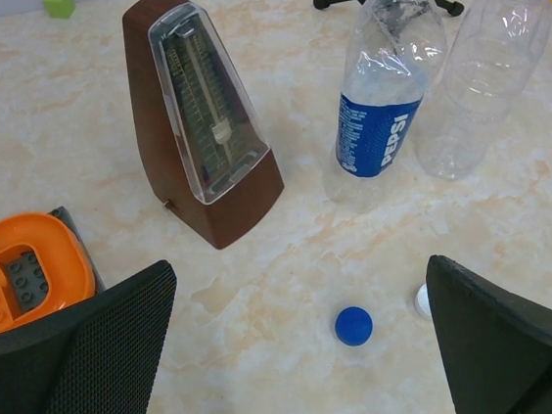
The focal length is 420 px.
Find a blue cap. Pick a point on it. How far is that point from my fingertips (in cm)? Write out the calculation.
Where the fingertips would meet: pixel (301, 266), depth: about 14.9 cm
Blue cap: pixel (353, 323), depth: about 34.2 cm
Ahead = object depth - fingertip depth = 34.2 - 14.9 = 19.3 cm
Right of the fingertips: about 4.2 cm
Down from the fingertips: about 7.1 cm
Straight-line distance = sqrt(ahead^2 + right^2 + down^2) = sqrt(19.3^2 + 4.2^2 + 7.1^2) = 21.0 cm
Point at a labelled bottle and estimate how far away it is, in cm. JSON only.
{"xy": [396, 50], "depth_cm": 25.6}
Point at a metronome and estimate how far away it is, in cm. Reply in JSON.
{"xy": [212, 171], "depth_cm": 32.3}
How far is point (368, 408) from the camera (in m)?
0.321
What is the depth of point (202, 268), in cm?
37.8
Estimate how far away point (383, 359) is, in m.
0.339
